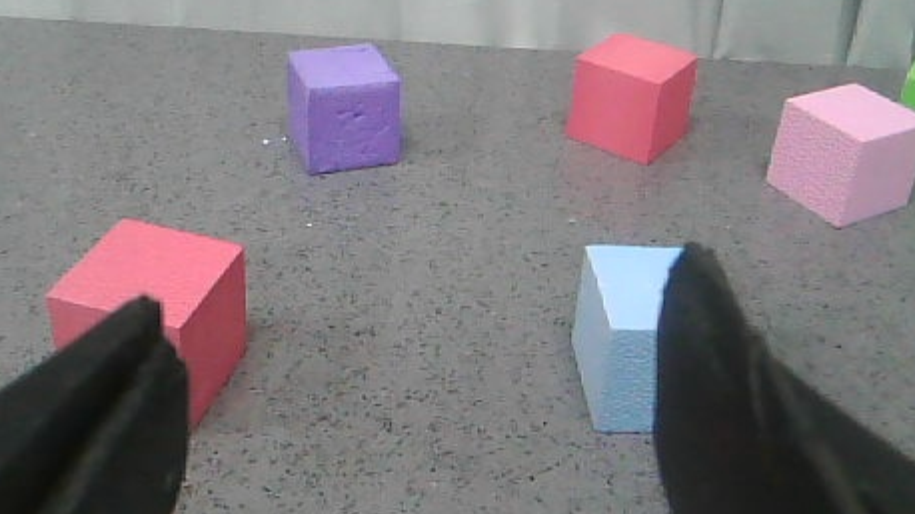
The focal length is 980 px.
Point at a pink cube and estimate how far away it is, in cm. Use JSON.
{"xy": [194, 273], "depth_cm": 42.0}
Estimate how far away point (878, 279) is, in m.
0.551
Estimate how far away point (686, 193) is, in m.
0.620
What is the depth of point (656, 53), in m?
0.660
